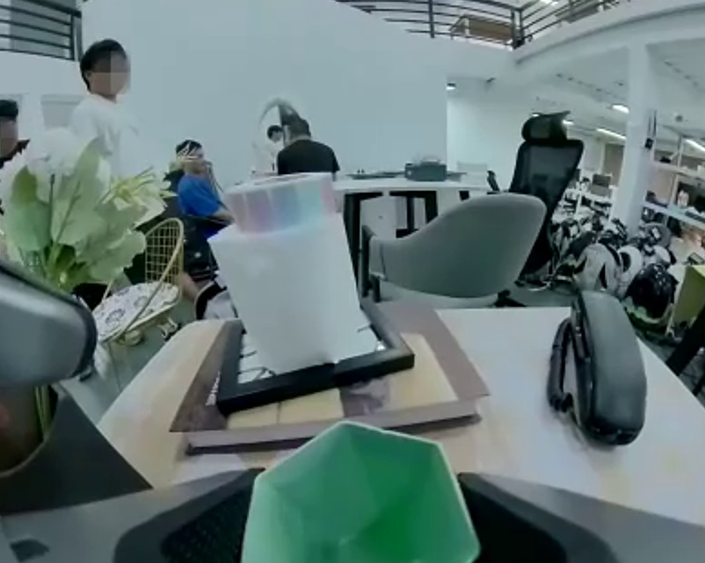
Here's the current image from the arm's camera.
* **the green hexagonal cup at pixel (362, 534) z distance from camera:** 0.102 m
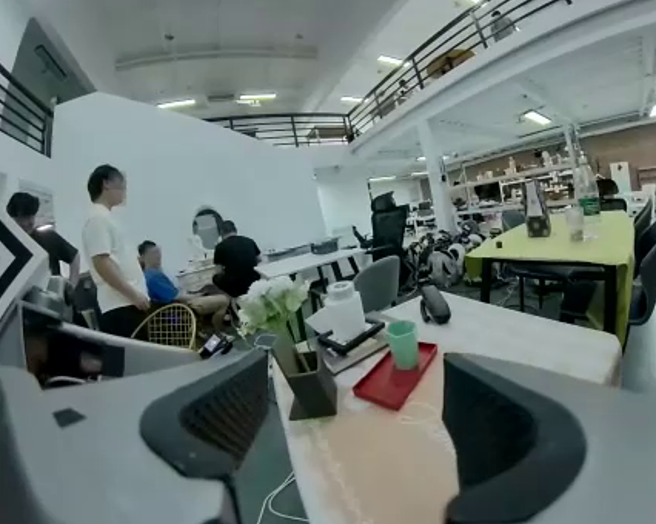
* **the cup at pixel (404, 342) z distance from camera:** 0.436 m
